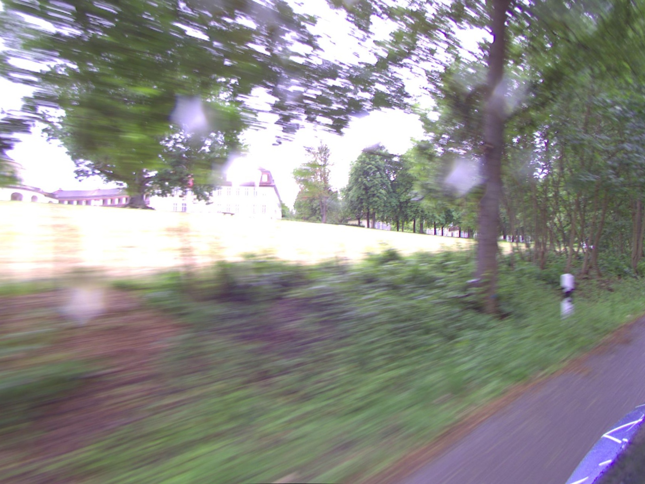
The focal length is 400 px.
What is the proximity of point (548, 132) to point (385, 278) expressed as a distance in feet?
27.6

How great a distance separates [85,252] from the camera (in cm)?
1090

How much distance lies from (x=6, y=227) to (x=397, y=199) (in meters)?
66.0

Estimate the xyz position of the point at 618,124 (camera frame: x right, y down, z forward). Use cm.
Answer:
(934, -357, 1332)

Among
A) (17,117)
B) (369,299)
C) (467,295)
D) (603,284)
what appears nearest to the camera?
(17,117)

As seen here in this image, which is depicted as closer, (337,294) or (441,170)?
(337,294)

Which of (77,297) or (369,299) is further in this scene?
(369,299)

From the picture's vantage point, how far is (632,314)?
29.9 ft

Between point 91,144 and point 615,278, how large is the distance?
59.8ft

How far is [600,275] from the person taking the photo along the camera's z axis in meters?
16.1

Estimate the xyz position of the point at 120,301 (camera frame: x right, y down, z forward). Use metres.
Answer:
(-2.55, 0.72, 4.90)

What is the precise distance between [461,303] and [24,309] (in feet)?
22.7

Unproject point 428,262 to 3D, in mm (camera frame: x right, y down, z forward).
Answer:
(2595, 484, 10058)

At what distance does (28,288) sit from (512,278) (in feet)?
32.1

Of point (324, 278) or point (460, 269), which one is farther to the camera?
point (460, 269)

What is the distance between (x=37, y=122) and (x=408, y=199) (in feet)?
233

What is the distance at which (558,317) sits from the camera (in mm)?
8458

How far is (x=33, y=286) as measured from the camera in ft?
18.1

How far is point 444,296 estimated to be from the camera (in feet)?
26.7

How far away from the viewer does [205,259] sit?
1083cm

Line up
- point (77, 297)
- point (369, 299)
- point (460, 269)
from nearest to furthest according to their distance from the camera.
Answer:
1. point (77, 297)
2. point (369, 299)
3. point (460, 269)

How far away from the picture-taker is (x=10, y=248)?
10.9 m

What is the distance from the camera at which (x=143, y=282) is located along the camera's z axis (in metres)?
6.55
